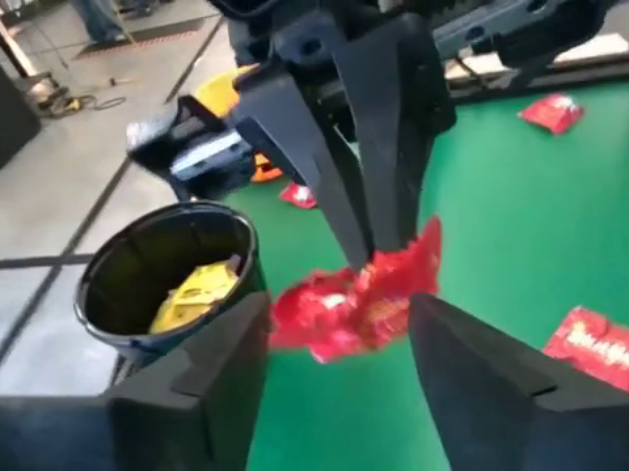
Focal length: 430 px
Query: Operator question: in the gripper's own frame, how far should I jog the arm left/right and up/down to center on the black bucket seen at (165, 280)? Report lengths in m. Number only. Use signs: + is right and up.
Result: (-0.173, -0.157)
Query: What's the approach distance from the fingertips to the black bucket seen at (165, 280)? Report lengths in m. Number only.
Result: 0.348
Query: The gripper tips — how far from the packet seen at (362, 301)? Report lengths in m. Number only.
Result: 0.017
